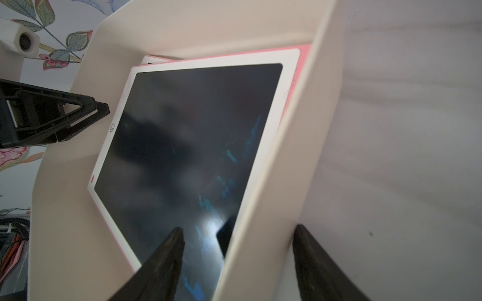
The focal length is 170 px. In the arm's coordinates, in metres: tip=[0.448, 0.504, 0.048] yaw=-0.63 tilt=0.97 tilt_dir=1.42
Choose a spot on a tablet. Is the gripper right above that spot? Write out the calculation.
Tablet: pixel (193, 129)
Spot straight below the gripper: (238, 240)
Error right in the picture ≈ -0.042 m
Error up in the picture ≈ 0.075 m
Picture right, in the arm's axes = (cos(yaw), sin(yaw)) = (cos(-0.63), sin(-0.63)) = (0.808, -0.589)
Picture up, in the arm's axes = (-sin(yaw), cos(yaw)) = (0.589, 0.808)
Move = error right * picture right + error up * picture up = -0.042 * (0.808, -0.589) + 0.075 * (0.589, 0.808) = (0.010, 0.085) m
Goal = tip + move = (0.448, 0.504) + (0.010, 0.085) = (0.458, 0.589) m
Distance to move = sqrt(0.010^2 + 0.085^2) = 0.086 m
Lined up (within 0.02 m)? 0.086 >= 0.02, so no
